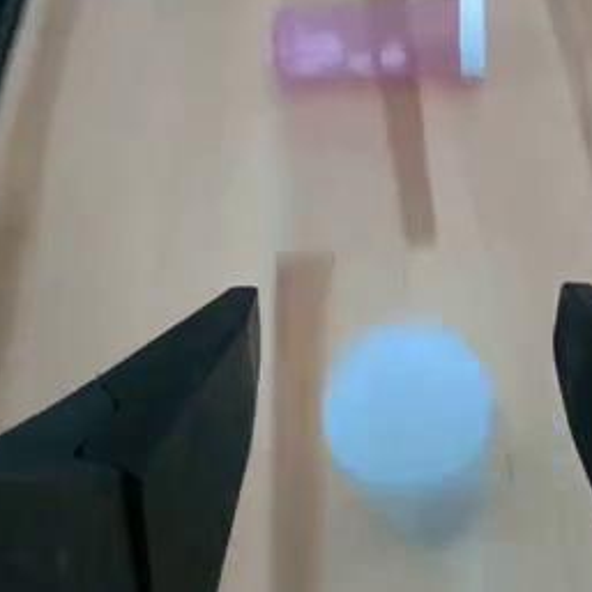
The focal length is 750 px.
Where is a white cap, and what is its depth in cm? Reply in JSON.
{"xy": [406, 418], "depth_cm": 11.3}
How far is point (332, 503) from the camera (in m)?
0.166
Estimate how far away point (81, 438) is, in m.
0.063
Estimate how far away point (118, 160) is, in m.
0.232
